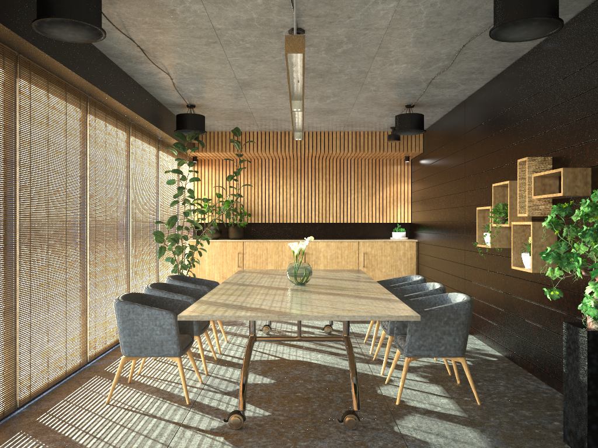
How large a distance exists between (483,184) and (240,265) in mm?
5674

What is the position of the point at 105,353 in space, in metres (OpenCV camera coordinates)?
(-2.40, 1.61, 6.43)

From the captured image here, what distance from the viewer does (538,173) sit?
15.9ft

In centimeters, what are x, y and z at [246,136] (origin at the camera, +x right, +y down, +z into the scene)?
(-106, -177, 1050)

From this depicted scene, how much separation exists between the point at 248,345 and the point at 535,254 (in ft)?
9.39

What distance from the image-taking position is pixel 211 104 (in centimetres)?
816

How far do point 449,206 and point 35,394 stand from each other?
652 cm

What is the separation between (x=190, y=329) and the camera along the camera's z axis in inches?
205

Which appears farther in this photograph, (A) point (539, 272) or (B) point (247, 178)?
(B) point (247, 178)

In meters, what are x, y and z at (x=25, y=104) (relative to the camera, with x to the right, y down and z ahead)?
(-2.41, -1.05, 4.56)

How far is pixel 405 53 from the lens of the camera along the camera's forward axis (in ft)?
18.8

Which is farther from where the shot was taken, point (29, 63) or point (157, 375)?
point (157, 375)

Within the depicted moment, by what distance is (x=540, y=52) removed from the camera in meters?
5.34

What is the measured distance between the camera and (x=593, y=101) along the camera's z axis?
4375 millimetres

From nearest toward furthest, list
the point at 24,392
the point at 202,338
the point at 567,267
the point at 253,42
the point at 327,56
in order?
the point at 567,267 → the point at 24,392 → the point at 253,42 → the point at 327,56 → the point at 202,338

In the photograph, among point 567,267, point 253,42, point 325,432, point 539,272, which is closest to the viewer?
point 567,267

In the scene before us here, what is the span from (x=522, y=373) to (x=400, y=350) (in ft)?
5.57

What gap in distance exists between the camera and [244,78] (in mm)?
6685

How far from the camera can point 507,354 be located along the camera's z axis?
6.18 meters

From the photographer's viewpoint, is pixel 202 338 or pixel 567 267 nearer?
pixel 567 267

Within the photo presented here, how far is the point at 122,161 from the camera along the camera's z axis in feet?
23.0

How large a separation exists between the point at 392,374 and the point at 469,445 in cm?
178

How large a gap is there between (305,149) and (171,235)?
383 cm
